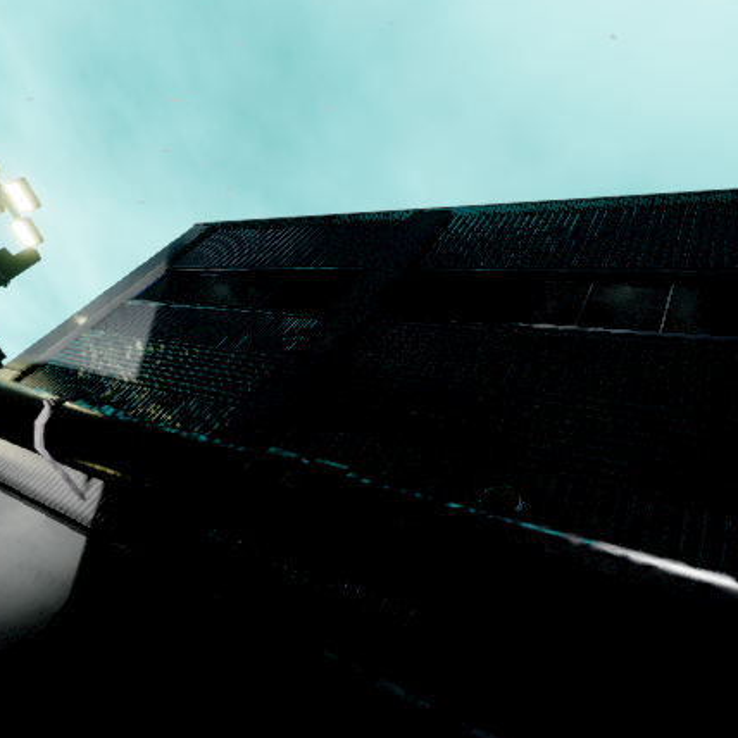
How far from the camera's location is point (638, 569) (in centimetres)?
411

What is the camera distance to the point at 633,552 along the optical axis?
4296 millimetres

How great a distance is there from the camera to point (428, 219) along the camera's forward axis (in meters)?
13.0

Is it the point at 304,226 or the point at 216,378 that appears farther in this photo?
the point at 304,226

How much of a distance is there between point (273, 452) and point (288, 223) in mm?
11094

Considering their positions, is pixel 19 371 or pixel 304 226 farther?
pixel 304 226

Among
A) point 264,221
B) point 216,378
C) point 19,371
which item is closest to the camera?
point 216,378

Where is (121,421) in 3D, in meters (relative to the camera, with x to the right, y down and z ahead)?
(-3.40, 0.71, 7.21)

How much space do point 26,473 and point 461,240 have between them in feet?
32.4

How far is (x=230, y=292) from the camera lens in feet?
44.7

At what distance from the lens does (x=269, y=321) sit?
457 inches

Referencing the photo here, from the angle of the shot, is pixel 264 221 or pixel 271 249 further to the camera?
pixel 264 221

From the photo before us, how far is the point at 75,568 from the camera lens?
7.45 meters

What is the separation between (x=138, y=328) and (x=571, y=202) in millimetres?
10166

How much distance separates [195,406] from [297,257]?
5.50 meters

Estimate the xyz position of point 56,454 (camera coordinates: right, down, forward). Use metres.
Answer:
(-4.63, 1.25, 7.69)

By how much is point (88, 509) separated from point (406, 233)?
8690mm

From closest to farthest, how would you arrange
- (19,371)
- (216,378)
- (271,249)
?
(216,378), (19,371), (271,249)

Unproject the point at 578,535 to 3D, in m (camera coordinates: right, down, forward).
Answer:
(1.60, 1.29, 4.53)

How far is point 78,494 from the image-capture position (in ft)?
27.7

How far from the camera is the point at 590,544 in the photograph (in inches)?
173

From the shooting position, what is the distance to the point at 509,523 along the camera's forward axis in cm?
467

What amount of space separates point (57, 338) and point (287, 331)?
22.0ft
